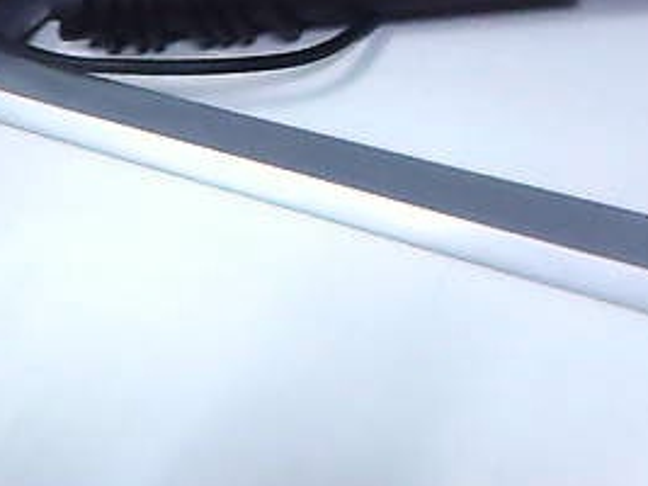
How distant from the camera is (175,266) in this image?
0.814 ft

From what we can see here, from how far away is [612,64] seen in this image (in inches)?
11.58

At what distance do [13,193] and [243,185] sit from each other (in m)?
0.059

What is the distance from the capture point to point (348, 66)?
30.3 centimetres

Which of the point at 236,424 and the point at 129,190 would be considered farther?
the point at 129,190

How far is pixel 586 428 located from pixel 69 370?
10.2 cm

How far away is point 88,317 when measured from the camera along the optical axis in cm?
23.7

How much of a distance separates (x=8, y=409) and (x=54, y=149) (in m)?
0.089

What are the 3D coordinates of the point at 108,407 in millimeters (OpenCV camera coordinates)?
(-43, 33, 218)

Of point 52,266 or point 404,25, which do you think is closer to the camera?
point 52,266

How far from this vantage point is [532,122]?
0.914 feet

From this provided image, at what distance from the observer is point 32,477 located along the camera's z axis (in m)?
0.205

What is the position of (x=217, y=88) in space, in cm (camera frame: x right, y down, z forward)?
(-2.9, -4.1, 29.7)

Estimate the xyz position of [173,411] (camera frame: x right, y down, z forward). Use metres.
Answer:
(-0.030, 0.033, 0.216)

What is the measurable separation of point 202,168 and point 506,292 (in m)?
0.081

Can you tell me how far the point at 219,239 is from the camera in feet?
0.832

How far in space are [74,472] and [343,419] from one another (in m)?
0.053

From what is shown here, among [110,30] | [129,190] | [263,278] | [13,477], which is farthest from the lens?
[110,30]

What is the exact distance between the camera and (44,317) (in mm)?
238

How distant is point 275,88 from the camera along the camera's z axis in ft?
0.972

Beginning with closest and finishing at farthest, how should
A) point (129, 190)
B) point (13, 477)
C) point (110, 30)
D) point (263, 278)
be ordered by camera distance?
point (13, 477), point (263, 278), point (129, 190), point (110, 30)

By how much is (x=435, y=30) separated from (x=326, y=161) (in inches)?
2.77

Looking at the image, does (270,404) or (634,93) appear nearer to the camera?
(270,404)
